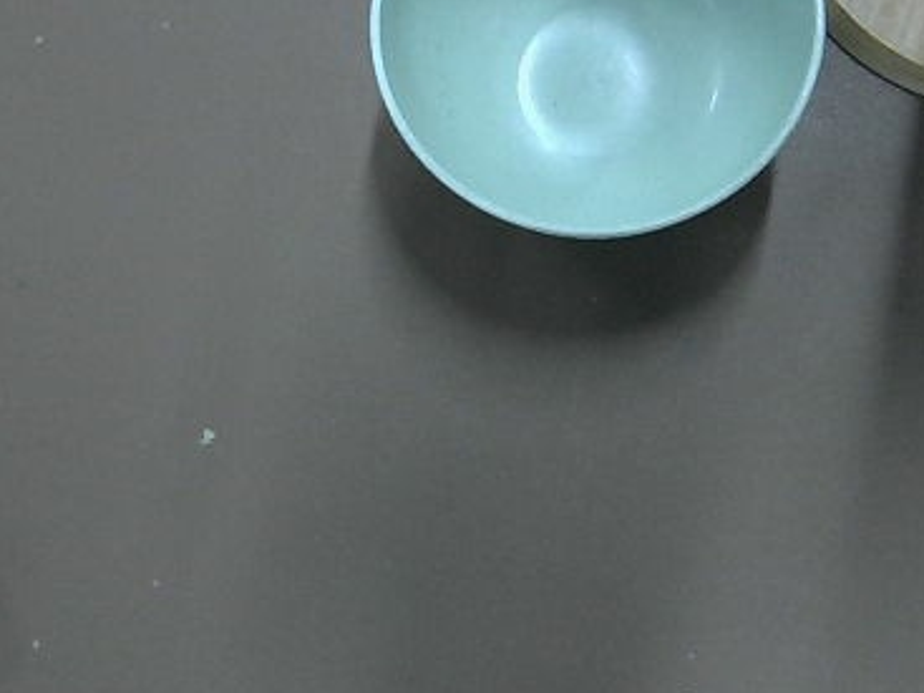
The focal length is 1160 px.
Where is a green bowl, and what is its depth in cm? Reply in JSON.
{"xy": [600, 28], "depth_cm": 39.1}
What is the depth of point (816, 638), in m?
0.356
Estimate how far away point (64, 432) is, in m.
0.385
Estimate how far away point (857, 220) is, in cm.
38.2
